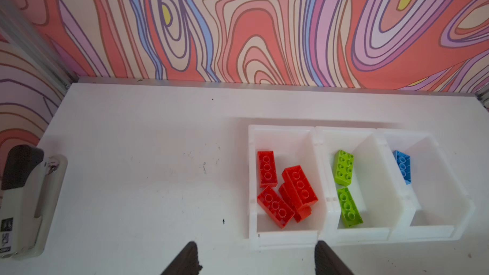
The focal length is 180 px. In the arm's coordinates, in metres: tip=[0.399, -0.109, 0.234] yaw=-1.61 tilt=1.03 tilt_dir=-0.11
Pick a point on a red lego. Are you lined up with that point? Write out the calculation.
Red lego: at (280, 212)
Going straight down, the gripper lands at: (237, 266)
Gap right in the image ≈ 0.070 m
Gap up in the image ≈ 0.072 m
Image right, in the arm's axes = (cos(yaw), sin(yaw)) = (cos(-1.61), sin(-1.61)) = (-0.039, -0.999)
Image up, in the arm's axes = (-sin(yaw), cos(yaw)) = (0.999, -0.039)
Move = gap right × image right + gap up × image up = 0.070 × (-0.039, -0.999) + 0.072 × (0.999, -0.039) = (0.069, -0.073) m
Target = tip + move = (0.399, -0.109) + (0.069, -0.073) = (0.468, -0.182) m
Distance to move = √(0.069² + (-0.073)²) = 0.100 m
Lined up (within 0.02 m)? 0.100 ≥ 0.02, so no
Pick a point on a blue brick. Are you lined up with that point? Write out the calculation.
Blue brick: at (402, 159)
Going straight down, the gripper lands at: (237, 266)
Gap right in the image ≈ 0.342 m
Gap up in the image ≈ 0.179 m
Image right, in the arm's axes = (cos(yaw), sin(yaw)) = (cos(-1.61), sin(-1.61)) = (-0.039, -0.999)
Image up, in the arm's axes = (-sin(yaw), cos(yaw)) = (0.999, -0.039)
Move = gap right × image right + gap up × image up = 0.342 × (-0.039, -0.999) + 0.179 × (0.999, -0.039) = (0.165, -0.349) m
Target = tip + move = (0.399, -0.109) + (0.165, -0.349) = (0.564, -0.458) m
Distance to move = √(0.165² + (-0.349)²) = 0.386 m
Lined up (within 0.02 m)? 0.386 ≥ 0.02, so no
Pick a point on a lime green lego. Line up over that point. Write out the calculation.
Lime green lego: at (343, 160)
Going straight down, the gripper lands at: (237, 266)
Gap right in the image ≈ 0.205 m
Gap up in the image ≈ 0.168 m
Image right, in the arm's axes = (cos(yaw), sin(yaw)) = (cos(-1.61), sin(-1.61)) = (-0.039, -0.999)
Image up, in the arm's axes = (-sin(yaw), cos(yaw)) = (0.999, -0.039)
Move = gap right × image right + gap up × image up = 0.205 × (-0.039, -0.999) + 0.168 × (0.999, -0.039) = (0.160, -0.211) m
Target = tip + move = (0.399, -0.109) + (0.160, -0.211) = (0.559, -0.320) m
Distance to move = √(0.160² + (-0.211)²) = 0.265 m
Lined up before the move (within 0.02 m)? 0.265 ≥ 0.02, so no
